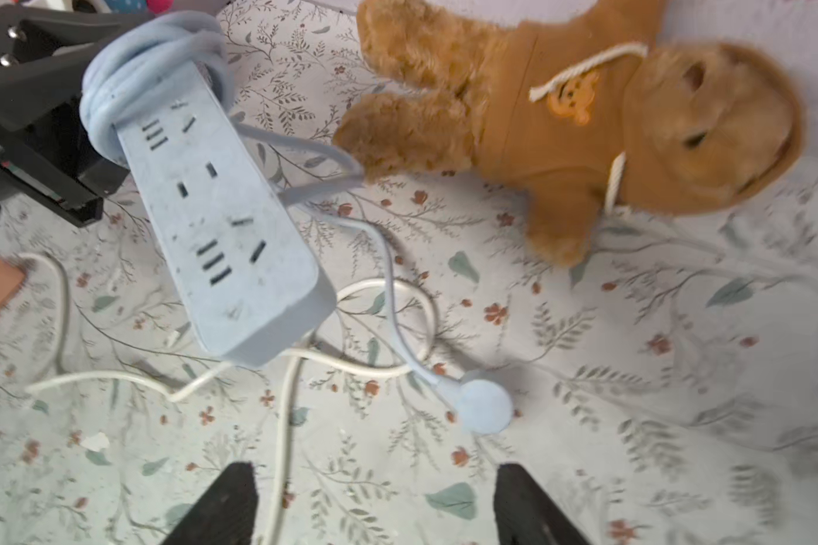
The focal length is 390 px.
Which edge should a side-to-side scan start from, left or right, if the plug at (483, 404) is meant to come ahead of the blue power strip at (218, 212)?
Answer:
right
Which is nearer the left edge of the frame, the teddy bear at (577, 116) or the blue power strip at (218, 212)?
Answer:
the blue power strip
If the camera image were mistakenly flipped horizontally, would the plug at (483, 404) appear to the left or right of the gripper?
Answer:
left
Measuring distance in pixels from the image's bottom edge, which of the blue power strip at (218, 212) or the teddy bear at (577, 116) is farther?
Answer:
the teddy bear
Reading the photo as a north-up map, which of the plug at (483, 404) or the teddy bear at (577, 116) would you reach first when walking in from its southern edge?
Answer:
the plug
